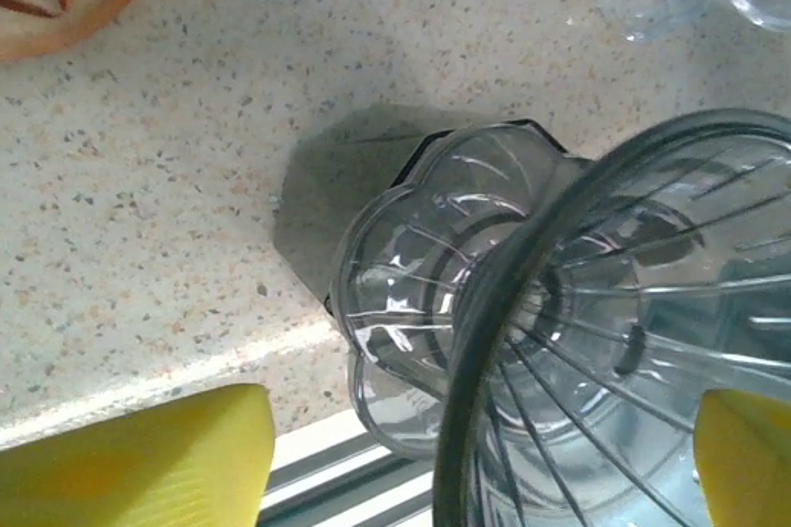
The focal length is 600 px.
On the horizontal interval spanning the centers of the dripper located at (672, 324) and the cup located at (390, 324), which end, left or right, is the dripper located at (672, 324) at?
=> Right
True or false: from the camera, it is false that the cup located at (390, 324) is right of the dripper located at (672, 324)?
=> True
